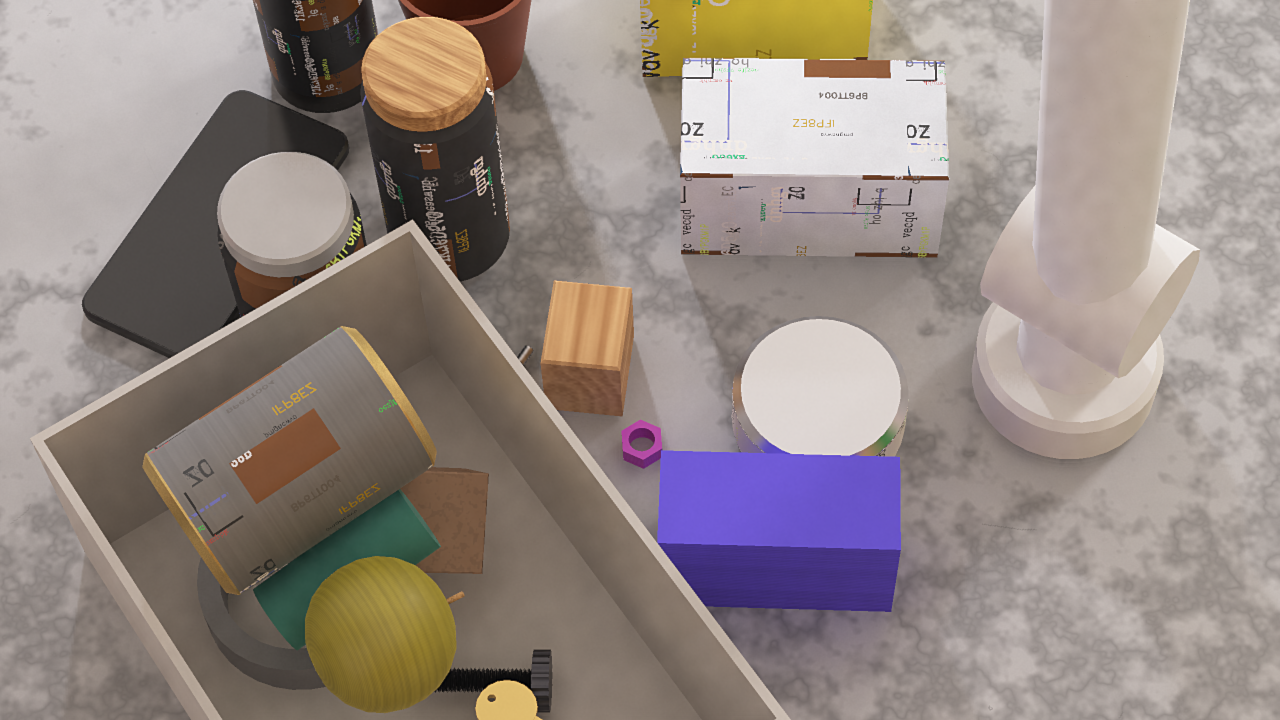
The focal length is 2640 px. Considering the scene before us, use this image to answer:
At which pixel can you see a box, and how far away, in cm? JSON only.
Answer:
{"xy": [813, 157], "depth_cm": 128.9}

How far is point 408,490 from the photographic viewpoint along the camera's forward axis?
1207 millimetres

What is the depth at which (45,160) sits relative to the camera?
4.555ft

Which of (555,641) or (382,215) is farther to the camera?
(382,215)

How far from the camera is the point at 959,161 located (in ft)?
4.516

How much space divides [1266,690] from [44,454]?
570 mm

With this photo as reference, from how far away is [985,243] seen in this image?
135.2cm

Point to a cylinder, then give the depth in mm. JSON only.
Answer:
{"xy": [339, 549], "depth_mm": 1166}

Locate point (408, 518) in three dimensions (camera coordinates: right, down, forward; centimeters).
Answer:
(-10.2, 7.0, 116.5)

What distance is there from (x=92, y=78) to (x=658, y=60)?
30.3 cm

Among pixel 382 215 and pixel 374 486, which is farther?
pixel 382 215

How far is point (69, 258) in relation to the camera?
1.359 metres

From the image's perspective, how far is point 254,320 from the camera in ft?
3.938

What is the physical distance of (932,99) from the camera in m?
1.304

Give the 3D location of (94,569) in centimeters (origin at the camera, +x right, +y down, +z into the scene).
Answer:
(-26.3, 10.1, 127.3)

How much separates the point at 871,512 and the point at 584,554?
0.145 meters

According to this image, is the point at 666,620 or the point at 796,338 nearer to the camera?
the point at 666,620

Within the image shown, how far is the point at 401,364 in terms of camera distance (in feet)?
4.307

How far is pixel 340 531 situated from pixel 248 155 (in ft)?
0.931
